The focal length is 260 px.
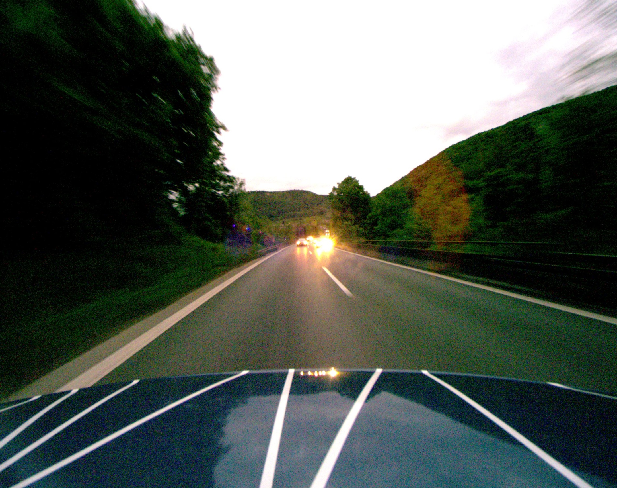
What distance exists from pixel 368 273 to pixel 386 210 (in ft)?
136

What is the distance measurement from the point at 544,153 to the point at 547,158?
240 cm

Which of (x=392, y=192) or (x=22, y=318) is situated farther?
(x=392, y=192)

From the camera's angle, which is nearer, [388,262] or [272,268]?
[272,268]

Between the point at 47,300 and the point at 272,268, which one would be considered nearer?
the point at 47,300

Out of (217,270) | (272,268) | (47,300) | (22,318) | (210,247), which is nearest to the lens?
(22,318)

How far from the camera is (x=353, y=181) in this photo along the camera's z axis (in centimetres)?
6845

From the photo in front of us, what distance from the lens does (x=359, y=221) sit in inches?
2607

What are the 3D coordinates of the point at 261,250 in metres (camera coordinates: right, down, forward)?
(-4.50, 0.63, 24.54)

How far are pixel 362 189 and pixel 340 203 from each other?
6349mm

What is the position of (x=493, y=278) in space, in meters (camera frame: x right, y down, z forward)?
(5.22, 0.97, 7.71)

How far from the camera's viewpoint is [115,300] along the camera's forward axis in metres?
6.21

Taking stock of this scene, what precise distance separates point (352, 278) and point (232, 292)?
456 cm

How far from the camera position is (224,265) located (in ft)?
40.9

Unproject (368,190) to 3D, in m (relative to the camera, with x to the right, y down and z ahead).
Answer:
(15.21, -13.62, 66.98)

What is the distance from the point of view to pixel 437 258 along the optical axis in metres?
10.6

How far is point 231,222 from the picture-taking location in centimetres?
3913

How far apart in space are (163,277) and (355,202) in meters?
59.6

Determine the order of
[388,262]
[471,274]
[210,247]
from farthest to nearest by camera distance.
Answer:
[210,247] > [388,262] > [471,274]

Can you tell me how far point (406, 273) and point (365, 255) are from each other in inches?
398

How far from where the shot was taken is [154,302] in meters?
6.20

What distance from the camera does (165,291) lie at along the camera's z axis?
24.6 feet

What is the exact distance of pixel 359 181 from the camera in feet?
232
